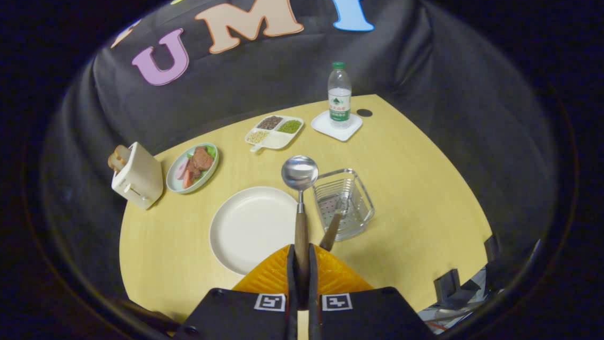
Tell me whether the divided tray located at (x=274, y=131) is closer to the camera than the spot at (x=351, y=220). no
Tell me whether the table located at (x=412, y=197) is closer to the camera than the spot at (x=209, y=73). yes
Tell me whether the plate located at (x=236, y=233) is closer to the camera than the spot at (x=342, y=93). yes
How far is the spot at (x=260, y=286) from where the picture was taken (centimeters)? roughly 7.4 cm
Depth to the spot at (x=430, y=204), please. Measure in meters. roughly 0.296 m
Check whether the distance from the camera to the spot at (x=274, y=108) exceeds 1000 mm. no
